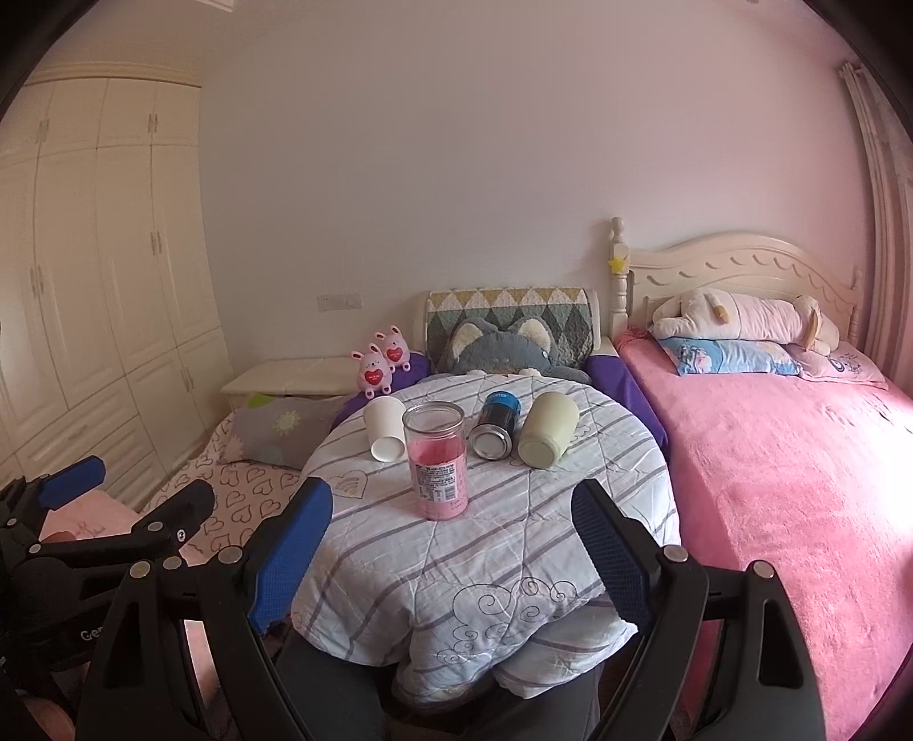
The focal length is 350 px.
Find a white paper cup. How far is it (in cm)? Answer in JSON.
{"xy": [385, 412], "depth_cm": 54.7}
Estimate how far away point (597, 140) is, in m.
1.097
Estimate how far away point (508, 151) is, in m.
1.216
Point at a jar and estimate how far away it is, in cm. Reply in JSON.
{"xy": [435, 443], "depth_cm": 36.3}
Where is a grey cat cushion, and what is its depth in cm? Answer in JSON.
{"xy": [477, 346], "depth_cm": 126.3}
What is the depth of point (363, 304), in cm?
165.8
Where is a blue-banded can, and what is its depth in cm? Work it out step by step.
Pixel: (492, 433)
Endpoints: (477, 421), (514, 429)
Span in pixels = sqrt((514 - 477)^2 + (429 - 421)^2) = 38 px
Physical span ≈ 5.5 cm
Distance = focal length * physical span / span in pixels = 350 * 5.5 / 38 = 50.7 cm
